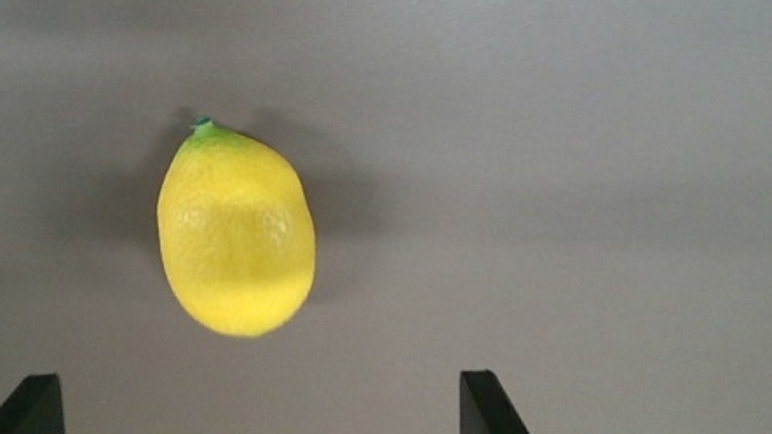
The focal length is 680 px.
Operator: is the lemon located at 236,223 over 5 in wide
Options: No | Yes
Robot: No
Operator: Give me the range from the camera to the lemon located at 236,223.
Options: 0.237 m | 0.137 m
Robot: 0.237 m
